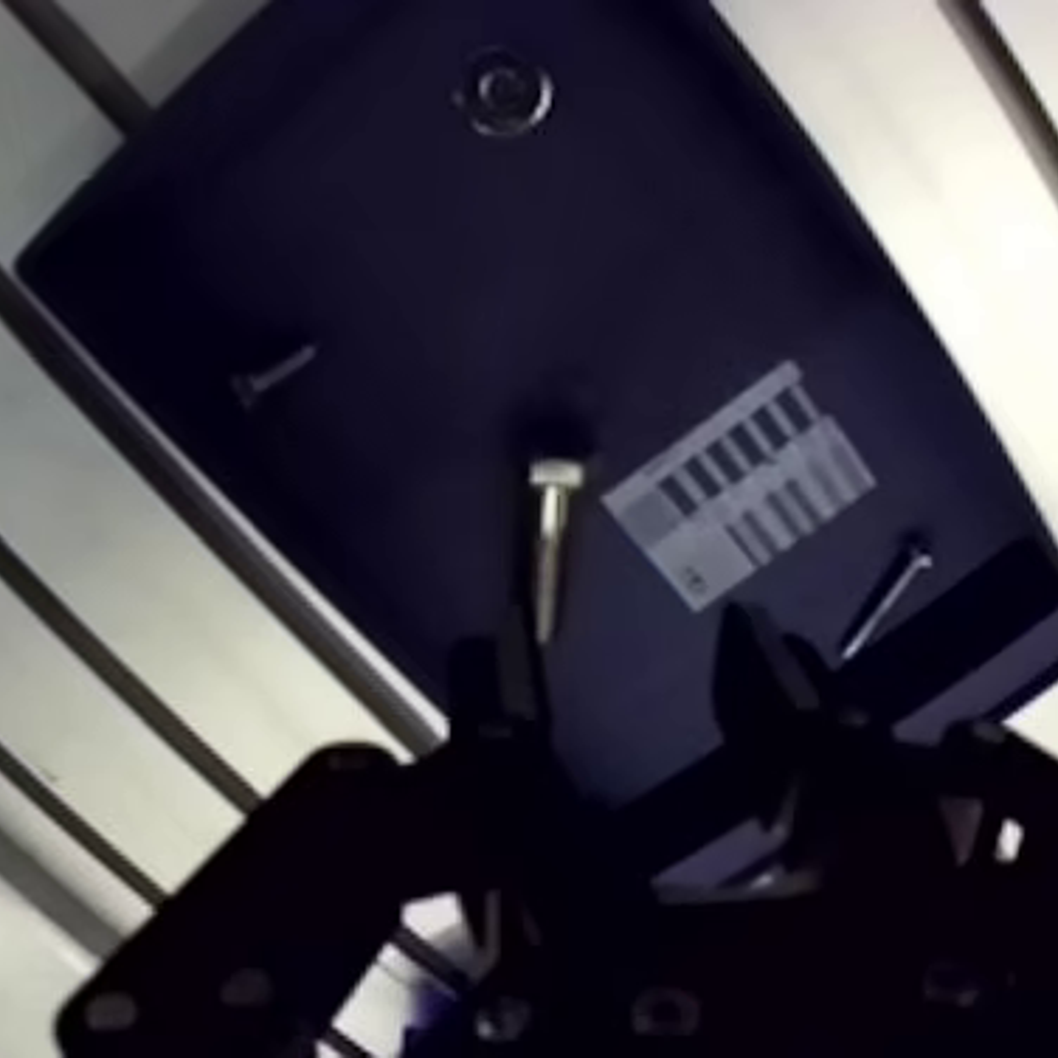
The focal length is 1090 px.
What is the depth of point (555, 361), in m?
0.21
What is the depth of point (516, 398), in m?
0.22
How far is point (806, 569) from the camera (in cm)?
23.1
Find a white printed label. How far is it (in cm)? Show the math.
Location: (763, 476)
Endpoints: (650, 556), (834, 422)
Size in pixels = √((834 − 650)² + (556 − 422)²) = 228 px
Actual size ≈ 4.9 cm
Distance from the camera = focal length × actual size / size in pixels = 1090 × 4.9 / 228 = 23.4 cm
